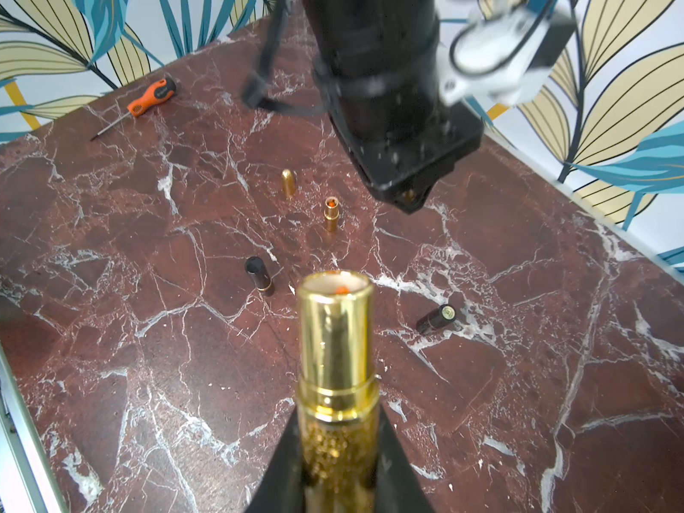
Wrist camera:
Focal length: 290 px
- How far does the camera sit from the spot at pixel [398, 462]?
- 0.067 metres
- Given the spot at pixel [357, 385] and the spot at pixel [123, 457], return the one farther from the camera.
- the spot at pixel [123, 457]
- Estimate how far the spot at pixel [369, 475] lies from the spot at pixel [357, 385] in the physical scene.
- 0.021 metres
